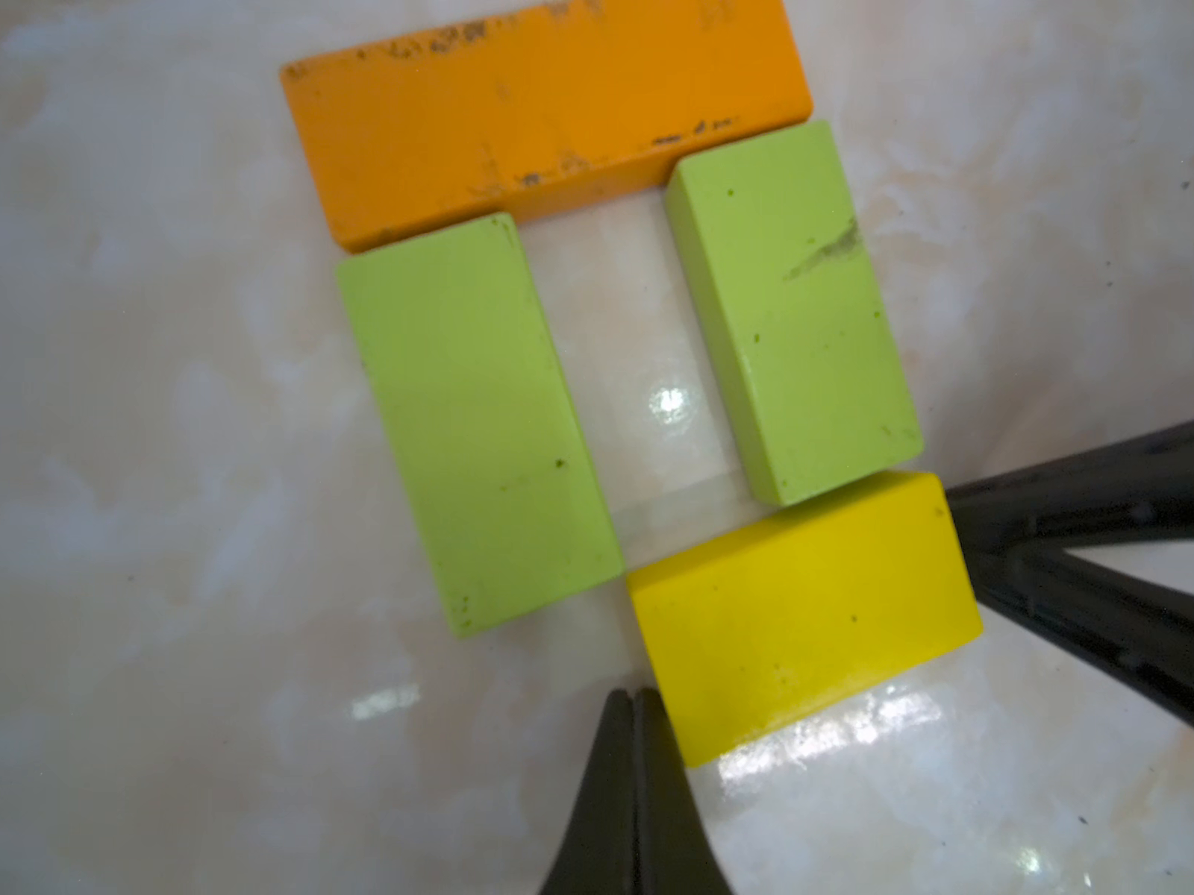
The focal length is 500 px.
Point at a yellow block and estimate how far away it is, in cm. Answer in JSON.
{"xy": [802, 613], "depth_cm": 8.4}
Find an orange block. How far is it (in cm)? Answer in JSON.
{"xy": [545, 117], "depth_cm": 8.4}
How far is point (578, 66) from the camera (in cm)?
8.5
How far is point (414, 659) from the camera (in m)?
0.09
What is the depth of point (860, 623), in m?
0.09
